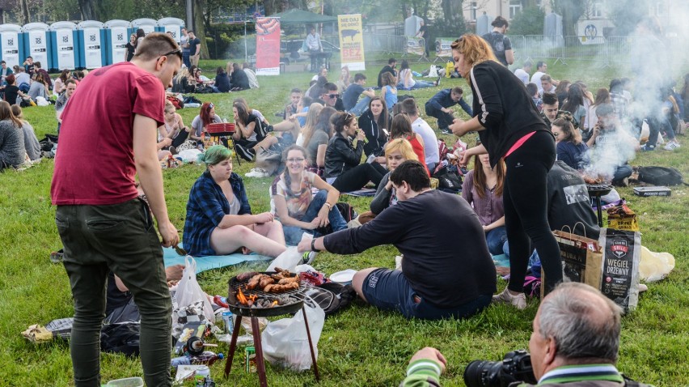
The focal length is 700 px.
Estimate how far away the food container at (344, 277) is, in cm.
628.1
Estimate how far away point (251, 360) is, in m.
4.523
